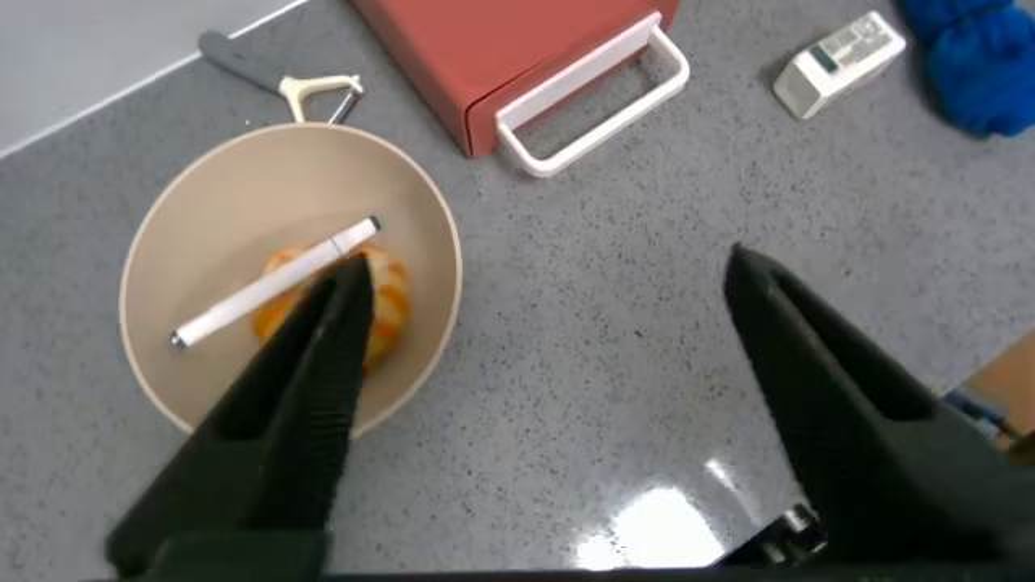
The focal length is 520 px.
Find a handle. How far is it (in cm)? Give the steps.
Location: (641, 34)
Edge pixels: (511, 151), (677, 47)
Span in pixels = √((677 − 511)² + (151 − 47)²) = 196 px
Real span ≈ 15.1 cm
Depth = focal length × real span / span in pixels = 520 × 15.1 / 196 = 40.1 cm
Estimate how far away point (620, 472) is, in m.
0.364
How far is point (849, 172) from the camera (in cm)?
41.5
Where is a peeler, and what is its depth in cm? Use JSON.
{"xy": [220, 49], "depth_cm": 42.9}
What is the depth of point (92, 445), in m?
0.372
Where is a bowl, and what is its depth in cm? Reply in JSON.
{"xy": [299, 178], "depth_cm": 35.9}
